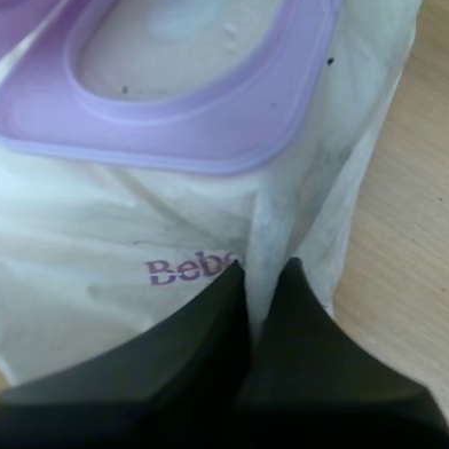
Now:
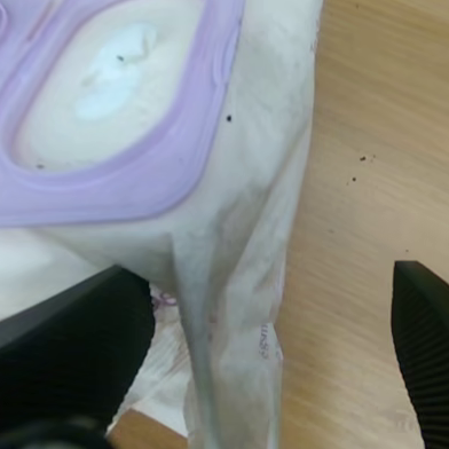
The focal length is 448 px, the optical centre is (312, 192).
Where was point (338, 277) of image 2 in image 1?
[445, 251]
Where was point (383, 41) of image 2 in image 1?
out of view
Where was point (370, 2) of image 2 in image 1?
out of view
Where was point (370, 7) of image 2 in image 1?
out of view
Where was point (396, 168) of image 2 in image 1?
out of view
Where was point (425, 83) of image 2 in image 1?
out of view
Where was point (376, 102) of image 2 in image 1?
out of view
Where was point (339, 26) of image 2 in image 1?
out of view
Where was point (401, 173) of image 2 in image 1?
out of view
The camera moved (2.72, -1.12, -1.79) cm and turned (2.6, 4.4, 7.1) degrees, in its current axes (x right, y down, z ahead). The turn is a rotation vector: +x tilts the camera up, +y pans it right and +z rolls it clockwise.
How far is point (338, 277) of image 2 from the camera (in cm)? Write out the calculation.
In image 1: (445, 251)
Lens distortion: small
Without the rotation = (445, 251) rotated by (-2.6, -4.4, -7.1) degrees = (416, 256)
Disparity in x = 416 − 338 = 78 px
Pixels from centre = 416 − 312 = 104 px
Depth = (focal length × move right − pixels from centre × move ahead) ÷ disparity = (448 × 2.72 − 104 × (-1.79)) ÷ 78 = (1218.56 − (-186.16)) ÷ 78 = 1404.72 ÷ 78 = 18.0 cm
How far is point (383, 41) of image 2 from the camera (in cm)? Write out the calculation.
In image 1: out of view, so can't triangulate
Depth ≈ 24.5 cm
